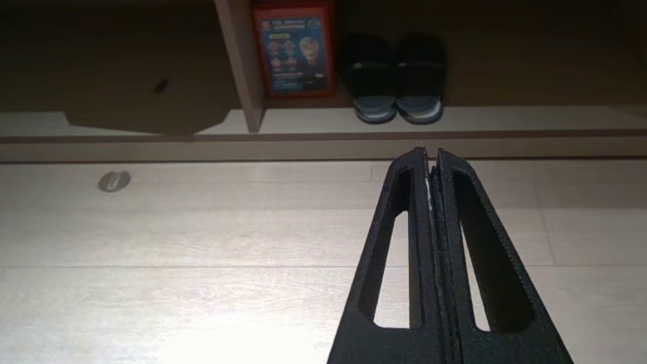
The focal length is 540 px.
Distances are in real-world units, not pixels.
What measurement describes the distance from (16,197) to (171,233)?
33.5cm

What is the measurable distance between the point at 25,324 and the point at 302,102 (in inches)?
23.72

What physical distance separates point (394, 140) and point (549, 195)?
0.303 metres

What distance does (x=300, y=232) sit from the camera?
95.5 centimetres

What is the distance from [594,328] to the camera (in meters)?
0.768

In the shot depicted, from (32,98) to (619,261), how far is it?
117.2cm

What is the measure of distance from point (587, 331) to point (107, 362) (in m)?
0.711

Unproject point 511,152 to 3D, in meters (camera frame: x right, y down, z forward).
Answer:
(0.362, -0.058, 1.006)

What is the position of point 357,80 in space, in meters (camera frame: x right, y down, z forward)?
(0.070, -0.201, 1.070)

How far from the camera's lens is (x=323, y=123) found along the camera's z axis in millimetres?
1038

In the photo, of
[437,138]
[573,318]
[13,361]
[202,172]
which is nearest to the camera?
[573,318]

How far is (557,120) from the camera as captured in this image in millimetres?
981

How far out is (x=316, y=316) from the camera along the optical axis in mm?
836

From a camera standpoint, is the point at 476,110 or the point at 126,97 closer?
the point at 476,110

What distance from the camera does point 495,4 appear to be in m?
1.270

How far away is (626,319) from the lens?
770 mm

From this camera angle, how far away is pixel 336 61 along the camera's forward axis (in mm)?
1123

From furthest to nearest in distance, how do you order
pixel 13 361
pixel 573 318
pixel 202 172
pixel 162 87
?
pixel 162 87 > pixel 202 172 > pixel 13 361 > pixel 573 318

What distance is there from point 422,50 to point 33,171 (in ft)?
2.687

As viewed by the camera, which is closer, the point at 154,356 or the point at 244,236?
the point at 154,356

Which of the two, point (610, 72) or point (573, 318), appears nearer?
point (573, 318)

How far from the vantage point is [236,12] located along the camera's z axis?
909 millimetres

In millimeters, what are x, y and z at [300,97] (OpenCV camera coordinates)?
(-43, -168, 1095)
